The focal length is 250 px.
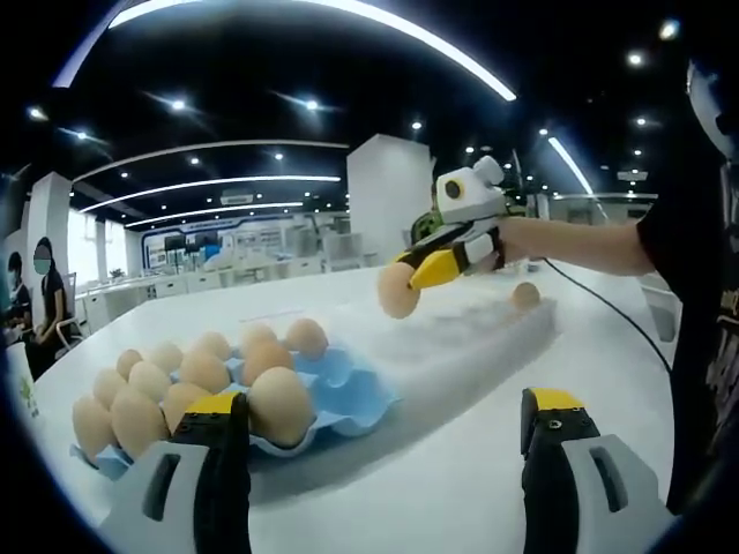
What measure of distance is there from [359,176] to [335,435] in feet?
13.111

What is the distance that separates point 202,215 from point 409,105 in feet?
17.202

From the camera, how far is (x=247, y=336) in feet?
0.609

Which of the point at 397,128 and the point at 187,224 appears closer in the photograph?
the point at 397,128

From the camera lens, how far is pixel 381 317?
0.976ft

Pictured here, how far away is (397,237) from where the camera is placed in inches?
133.70

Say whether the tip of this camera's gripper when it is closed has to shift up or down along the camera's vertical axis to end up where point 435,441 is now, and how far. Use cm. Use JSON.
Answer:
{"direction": "down", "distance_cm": 4.9}

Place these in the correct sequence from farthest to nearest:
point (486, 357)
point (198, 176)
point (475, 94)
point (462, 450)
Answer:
point (198, 176) → point (475, 94) → point (486, 357) → point (462, 450)

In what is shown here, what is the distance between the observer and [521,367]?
194 millimetres

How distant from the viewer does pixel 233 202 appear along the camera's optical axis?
196.69 inches

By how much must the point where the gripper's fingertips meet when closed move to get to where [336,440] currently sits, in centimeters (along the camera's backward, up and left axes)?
(-0.8, -5.2, 2.5)

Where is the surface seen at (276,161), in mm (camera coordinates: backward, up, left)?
(-4064, 2347, 2018)

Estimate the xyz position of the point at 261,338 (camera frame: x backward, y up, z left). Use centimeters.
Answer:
(-18.8, -4.9, 10.1)

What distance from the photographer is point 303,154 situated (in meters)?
3.983

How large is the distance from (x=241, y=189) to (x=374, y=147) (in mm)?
3726

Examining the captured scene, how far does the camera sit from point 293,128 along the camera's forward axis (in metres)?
3.076

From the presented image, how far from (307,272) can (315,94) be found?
2355mm

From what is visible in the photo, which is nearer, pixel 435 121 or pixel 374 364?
pixel 374 364

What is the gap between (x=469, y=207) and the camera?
258 millimetres

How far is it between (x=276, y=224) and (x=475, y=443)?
19.898ft

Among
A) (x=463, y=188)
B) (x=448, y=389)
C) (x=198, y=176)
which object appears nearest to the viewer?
(x=448, y=389)

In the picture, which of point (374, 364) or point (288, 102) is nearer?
point (374, 364)

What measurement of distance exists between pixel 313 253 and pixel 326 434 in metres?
3.461

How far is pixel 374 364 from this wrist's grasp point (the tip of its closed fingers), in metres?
0.052

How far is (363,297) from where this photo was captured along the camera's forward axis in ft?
1.828

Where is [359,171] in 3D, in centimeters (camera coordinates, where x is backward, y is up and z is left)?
(-367.3, 177.6, 32.8)

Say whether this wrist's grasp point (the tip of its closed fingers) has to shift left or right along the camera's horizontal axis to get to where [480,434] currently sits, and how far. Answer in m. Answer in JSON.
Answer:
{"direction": "right", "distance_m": 0.067}
